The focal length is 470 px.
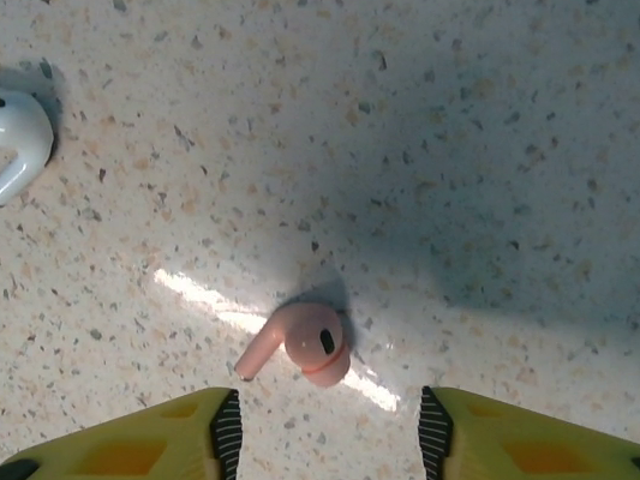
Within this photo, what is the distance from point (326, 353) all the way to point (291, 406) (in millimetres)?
30

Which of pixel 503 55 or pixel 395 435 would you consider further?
pixel 395 435

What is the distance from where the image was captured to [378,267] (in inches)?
4.55

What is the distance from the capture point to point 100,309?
0.136m

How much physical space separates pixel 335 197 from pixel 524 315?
53 mm

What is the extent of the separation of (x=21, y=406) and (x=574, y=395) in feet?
0.543

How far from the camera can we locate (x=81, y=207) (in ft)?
0.419

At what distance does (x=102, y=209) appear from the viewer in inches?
4.98

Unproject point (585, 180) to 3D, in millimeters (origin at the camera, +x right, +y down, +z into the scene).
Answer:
(58, -13, 101)

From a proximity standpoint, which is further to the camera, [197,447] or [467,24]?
[467,24]

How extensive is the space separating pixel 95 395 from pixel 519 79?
0.479ft

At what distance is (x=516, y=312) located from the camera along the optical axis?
112 mm

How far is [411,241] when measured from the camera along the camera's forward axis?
112 mm

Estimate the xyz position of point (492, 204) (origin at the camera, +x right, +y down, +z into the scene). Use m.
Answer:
(0.039, -0.008, 0.106)

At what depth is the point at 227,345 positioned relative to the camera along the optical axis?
13.0 cm

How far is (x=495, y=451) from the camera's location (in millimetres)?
65

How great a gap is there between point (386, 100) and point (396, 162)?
0.014 metres

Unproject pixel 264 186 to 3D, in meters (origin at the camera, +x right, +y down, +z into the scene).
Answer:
(-0.014, -0.013, 0.116)

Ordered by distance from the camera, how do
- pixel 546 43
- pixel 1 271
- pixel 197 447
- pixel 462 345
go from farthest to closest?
1. pixel 1 271
2. pixel 462 345
3. pixel 546 43
4. pixel 197 447

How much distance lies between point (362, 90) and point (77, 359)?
0.377ft

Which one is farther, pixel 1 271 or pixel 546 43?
pixel 1 271

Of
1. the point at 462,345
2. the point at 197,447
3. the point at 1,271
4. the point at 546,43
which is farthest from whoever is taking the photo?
the point at 1,271

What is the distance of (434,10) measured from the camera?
9.8 centimetres
